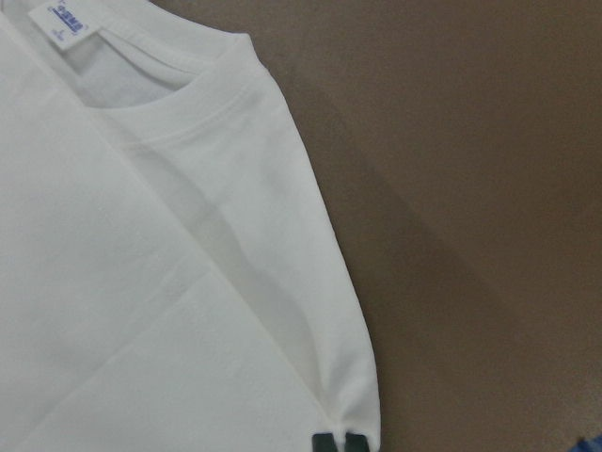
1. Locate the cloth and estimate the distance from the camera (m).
[141, 282], 0.22 meters
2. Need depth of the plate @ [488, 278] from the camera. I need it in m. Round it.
I can't spot any plate.
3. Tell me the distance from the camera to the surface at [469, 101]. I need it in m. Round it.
0.22 meters
